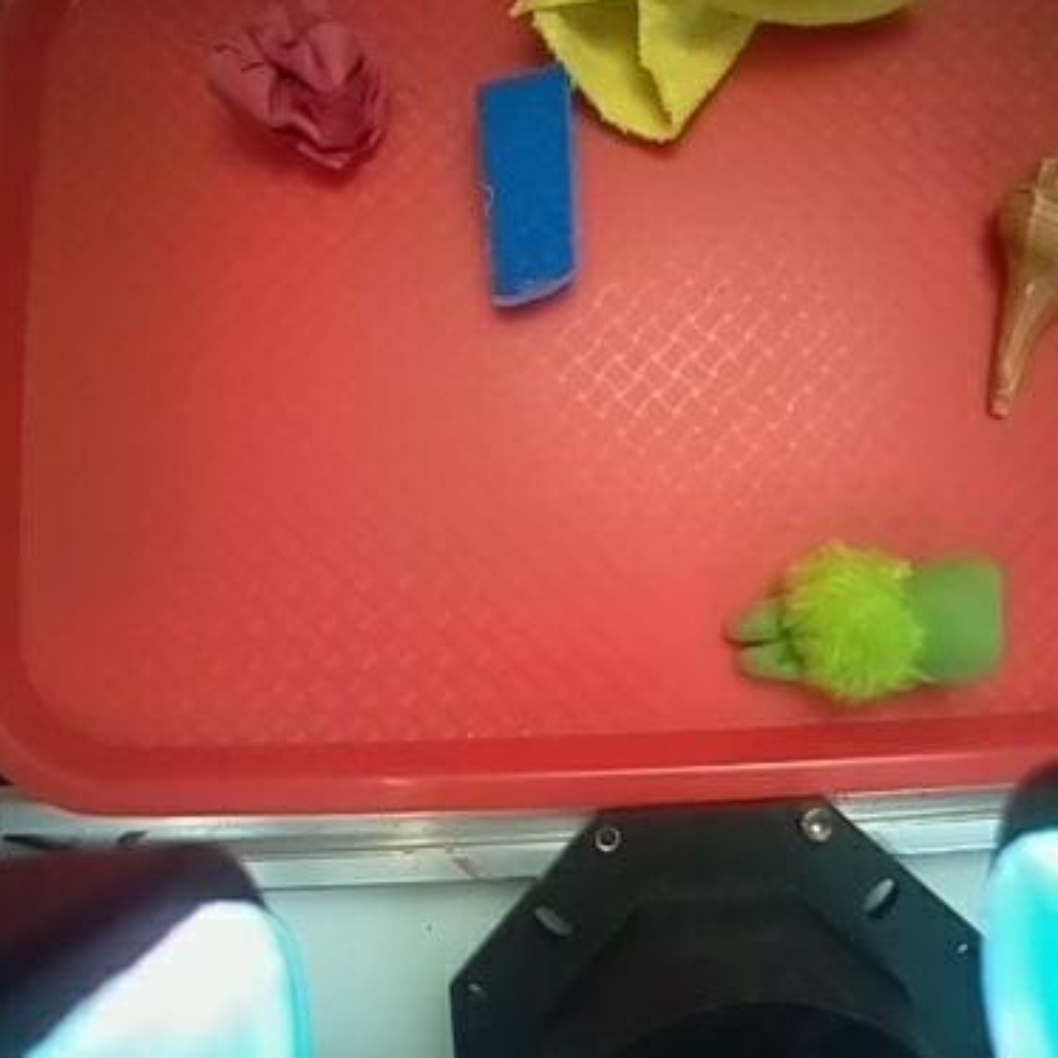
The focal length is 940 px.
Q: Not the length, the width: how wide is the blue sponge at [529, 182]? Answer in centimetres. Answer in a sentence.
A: The physical width of the blue sponge at [529, 182] comes out to 2.6 cm.
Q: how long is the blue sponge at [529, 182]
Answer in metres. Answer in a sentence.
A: The longest visible dimension of the blue sponge at [529, 182] is 0.069 m.
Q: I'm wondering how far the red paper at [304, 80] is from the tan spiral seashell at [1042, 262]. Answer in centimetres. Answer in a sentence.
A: The distance of the tan spiral seashell at [1042, 262] from the red paper at [304, 80] is about 22.2 cm.
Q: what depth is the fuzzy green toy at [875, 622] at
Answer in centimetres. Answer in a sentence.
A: The fuzzy green toy at [875, 622] has a depth from the camera of 25.3 cm.
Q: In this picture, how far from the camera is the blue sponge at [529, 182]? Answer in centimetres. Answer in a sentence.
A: Seen from the camera, the blue sponge at [529, 182] lies at a depth of 27.4 cm.
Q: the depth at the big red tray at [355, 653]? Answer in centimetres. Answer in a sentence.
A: The distance from the camera to the big red tray at [355, 653] is 28.0 cm.
